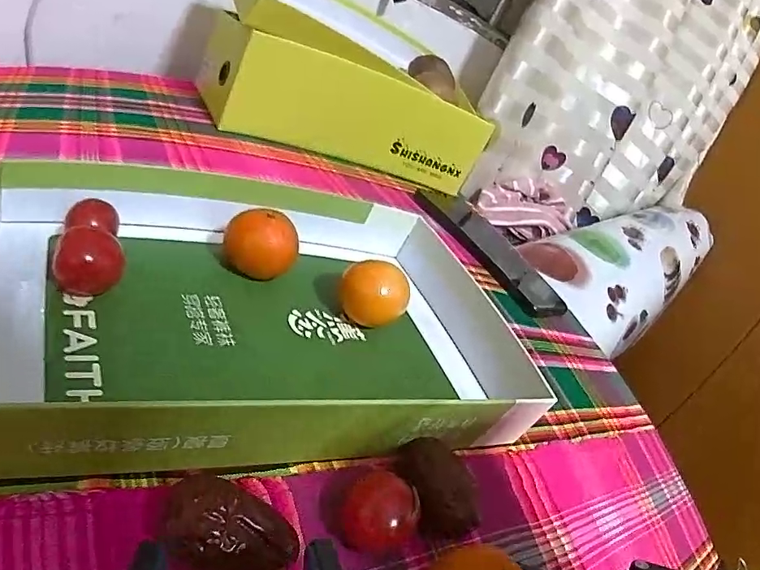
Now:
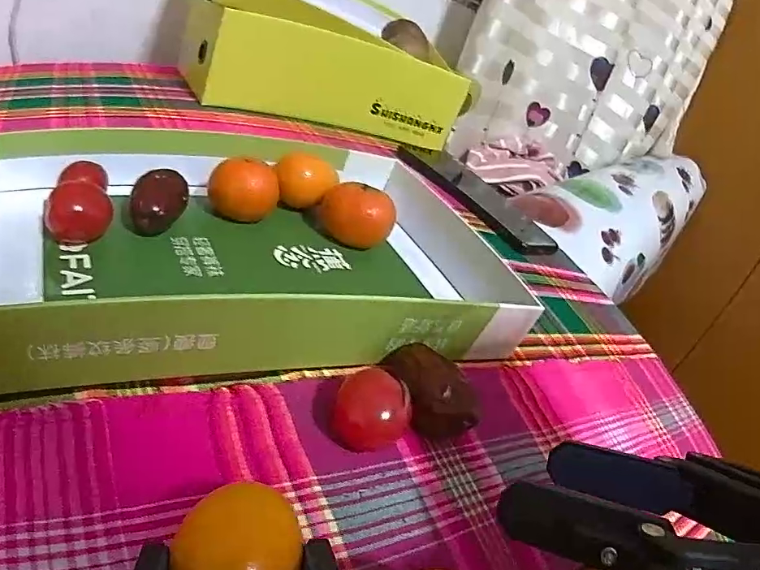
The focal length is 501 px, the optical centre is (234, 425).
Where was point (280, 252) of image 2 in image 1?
[295, 318]
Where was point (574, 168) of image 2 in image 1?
[584, 214]
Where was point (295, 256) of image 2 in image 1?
[310, 324]
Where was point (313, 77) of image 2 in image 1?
[335, 111]
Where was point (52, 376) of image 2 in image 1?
[54, 466]
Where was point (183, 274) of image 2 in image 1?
[193, 341]
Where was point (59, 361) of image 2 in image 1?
[62, 455]
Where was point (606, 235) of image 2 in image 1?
[613, 292]
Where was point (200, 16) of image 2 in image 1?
[225, 34]
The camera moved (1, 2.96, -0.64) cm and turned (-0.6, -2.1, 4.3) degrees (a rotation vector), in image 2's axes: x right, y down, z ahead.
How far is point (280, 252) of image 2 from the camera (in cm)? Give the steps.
Match in image 1: (295, 318)
Lens distortion: too large to triangulate
Depth by eye ≈ 23.4 cm
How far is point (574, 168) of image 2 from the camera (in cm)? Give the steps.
Match in image 1: (584, 214)
Lens distortion: too large to triangulate
Depth by eye ≈ 65.6 cm
